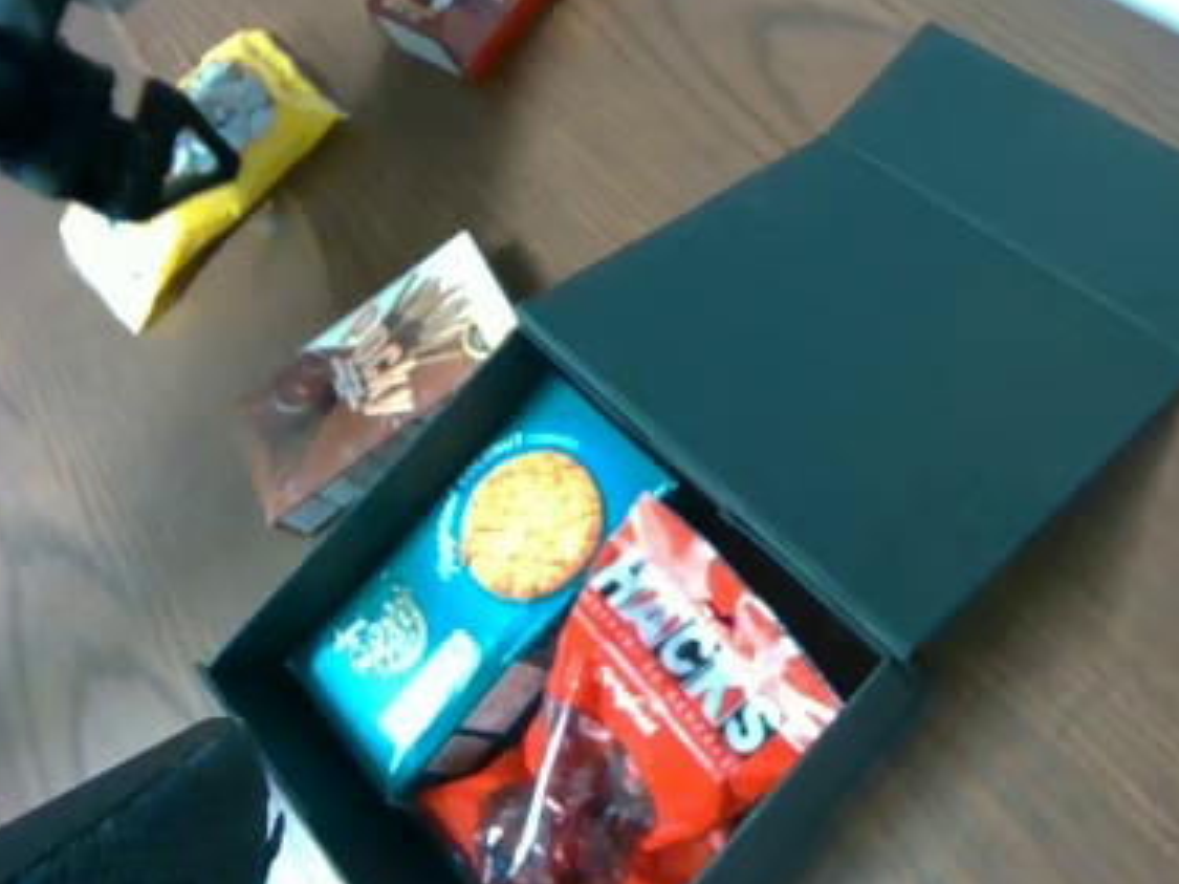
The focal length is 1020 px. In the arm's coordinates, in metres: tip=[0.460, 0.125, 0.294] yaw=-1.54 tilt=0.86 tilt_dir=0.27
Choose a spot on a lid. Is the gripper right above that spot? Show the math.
Lid: pixel (869, 344)
Where the gripper would land: (973, 838)
Error right in the picture ≈ -0.023 m
Error up in the picture ≈ 0.178 m
Picture right, in the arm's axes = (cos(yaw), sin(yaw)) = (cos(-1.54), sin(-1.54)) = (0.031, -1.000)
Picture up, in the arm's axes = (-sin(yaw), cos(yaw)) = (1.000, 0.031)
Move = error right * picture right + error up * picture up = -0.023 * (0.031, -1.000) + 0.178 * (1.000, 0.031) = (0.177, 0.029) m
New position = tip + move = (0.460, 0.125) + (0.177, 0.029) = (0.637, 0.154) m
Distance to move = sqrt(0.177^2 + 0.029^2) = 0.179 m
Lined up (within 0.02 m)? 0.179 >= 0.02, so no
